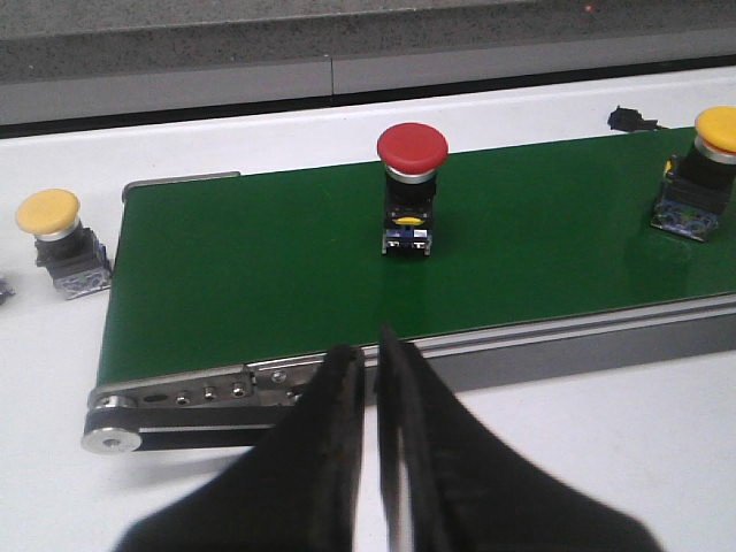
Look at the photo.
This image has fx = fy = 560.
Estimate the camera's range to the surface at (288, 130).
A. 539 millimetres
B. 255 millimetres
A.
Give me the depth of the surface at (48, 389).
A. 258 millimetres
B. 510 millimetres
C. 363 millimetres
C.
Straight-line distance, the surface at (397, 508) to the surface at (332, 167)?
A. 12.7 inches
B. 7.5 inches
A.
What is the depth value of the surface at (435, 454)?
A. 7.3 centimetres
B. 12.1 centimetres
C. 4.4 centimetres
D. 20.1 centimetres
A.
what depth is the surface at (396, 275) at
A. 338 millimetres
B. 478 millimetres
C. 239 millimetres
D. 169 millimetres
A.
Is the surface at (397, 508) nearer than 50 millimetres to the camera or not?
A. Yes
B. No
B.
